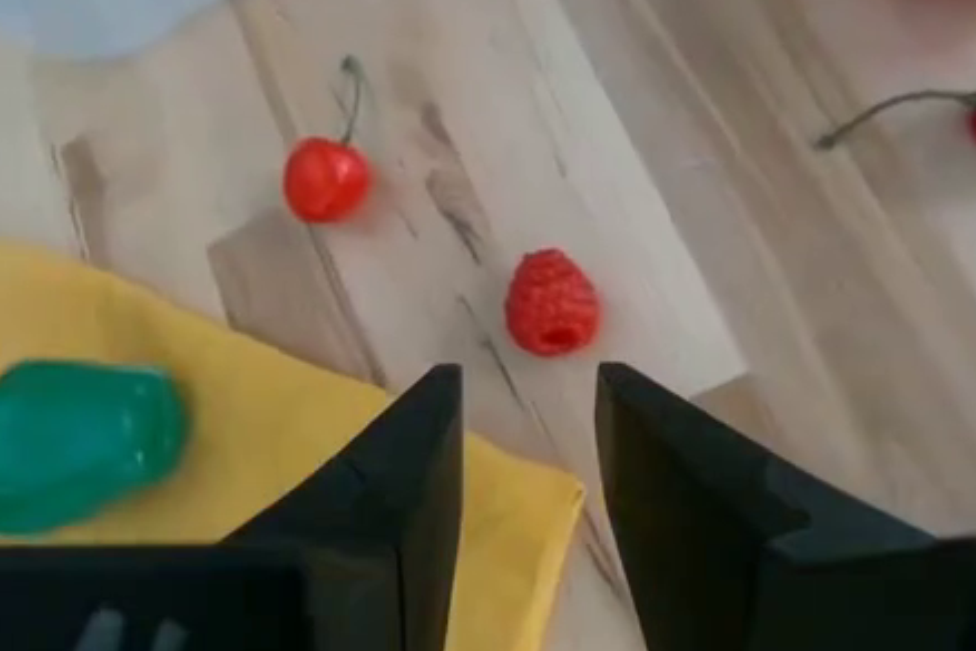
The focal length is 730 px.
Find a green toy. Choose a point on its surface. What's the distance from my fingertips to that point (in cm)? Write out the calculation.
Where the fingertips would meet: at (539, 395), depth ≈ 10.9 cm
Green toy: at (72, 431), depth ≈ 18.4 cm
Ahead = object depth − fingertip depth = 18.4 − 10.9 = 7.5 cm
Right of the fingertips ≈ -11.2 cm
Down from the fingertips ≈ 2.2 cm
Total distance = √(ahead² + right² + down²) = √(7.5² + (-11.2)² + 2.2²) = 13.7 cm
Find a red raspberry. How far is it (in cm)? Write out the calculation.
Pixel: (553, 302)
Edges: (553, 250), (553, 355)
Apparent span = 355 − 250 = 105 px
True span ≈ 2.6 cm
Distance = focal length × true span / apparent span = 730 × 2.6 / 105 = 18.1 cm
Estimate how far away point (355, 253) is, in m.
0.215
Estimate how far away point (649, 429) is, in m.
0.081
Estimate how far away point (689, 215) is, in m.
0.186
